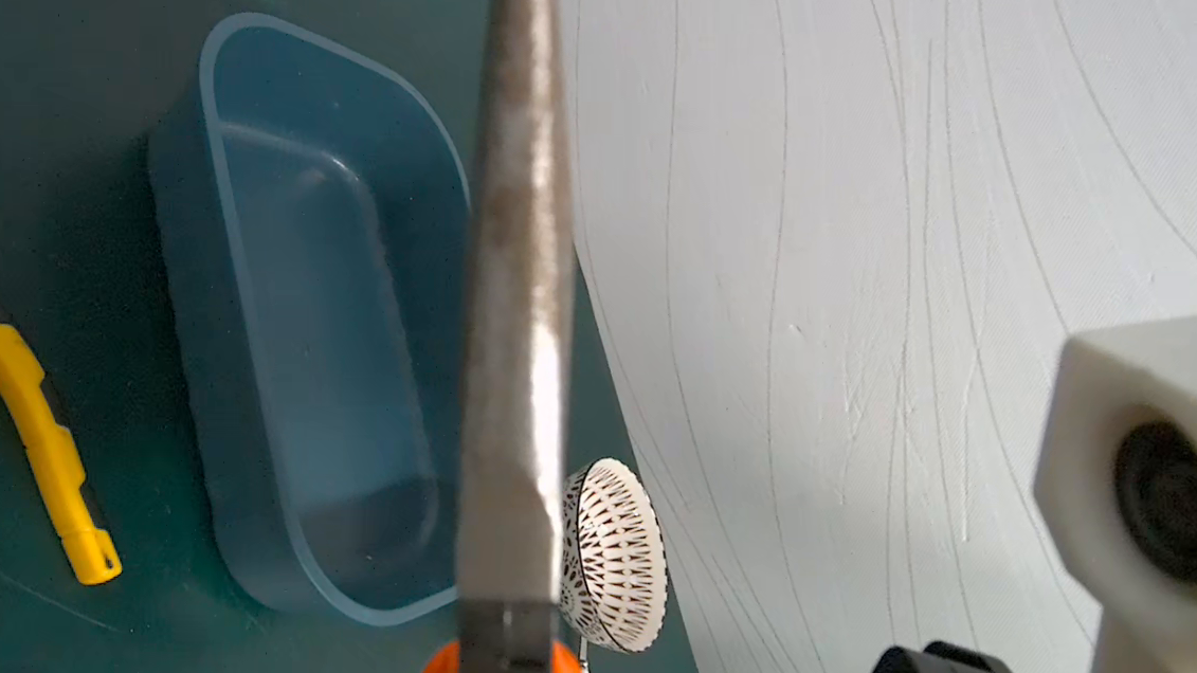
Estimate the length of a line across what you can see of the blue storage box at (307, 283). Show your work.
Actual size ≈ 24.0 cm
Edges: (307, 32), (307, 608)
Size in the image = 608 - 32 = 576 px
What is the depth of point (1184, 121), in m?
0.460
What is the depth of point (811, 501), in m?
0.604
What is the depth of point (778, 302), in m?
0.603
